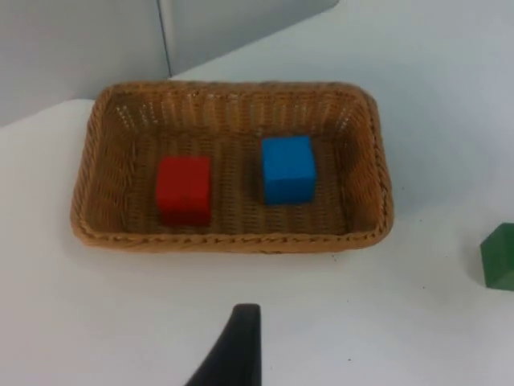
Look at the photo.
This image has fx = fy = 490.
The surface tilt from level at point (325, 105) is 73 deg.
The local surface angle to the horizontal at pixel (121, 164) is 68 deg.
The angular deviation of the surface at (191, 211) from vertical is 1 deg.
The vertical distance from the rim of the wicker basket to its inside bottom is 2.2 in.
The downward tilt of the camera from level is 58 deg.
